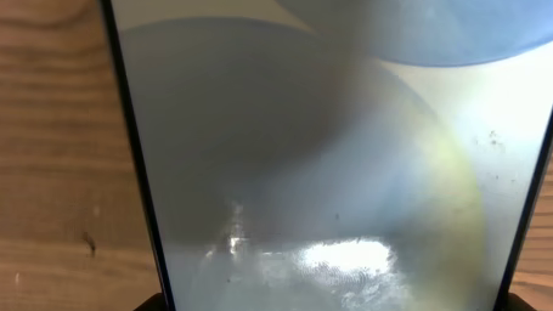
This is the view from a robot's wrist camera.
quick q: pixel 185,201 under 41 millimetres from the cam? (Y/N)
N.

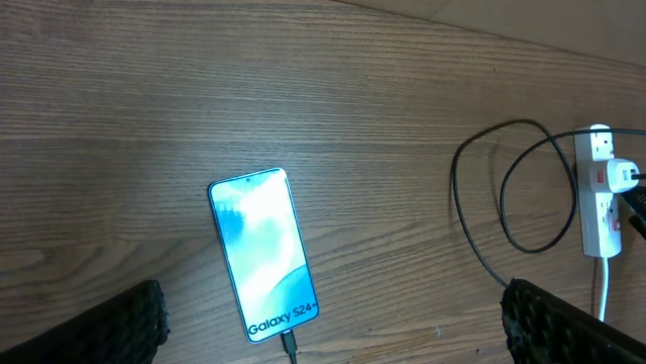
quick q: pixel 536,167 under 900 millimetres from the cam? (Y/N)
Y.

